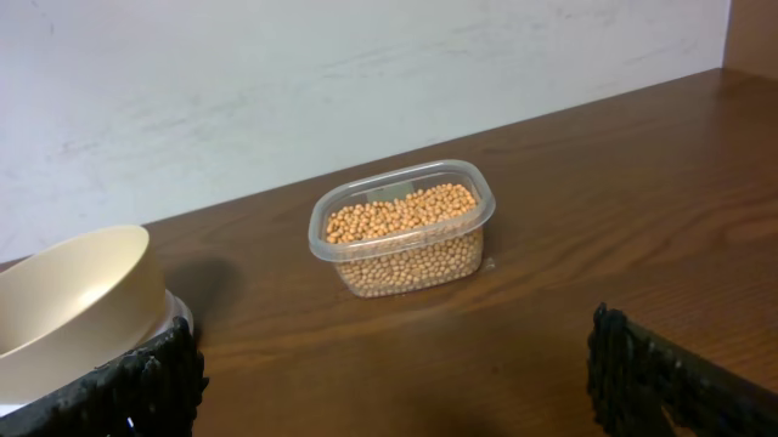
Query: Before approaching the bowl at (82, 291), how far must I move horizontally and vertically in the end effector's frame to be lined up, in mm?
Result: 301 mm left, then 156 mm down
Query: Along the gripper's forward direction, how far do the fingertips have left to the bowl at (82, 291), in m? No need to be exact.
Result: About 0.25 m
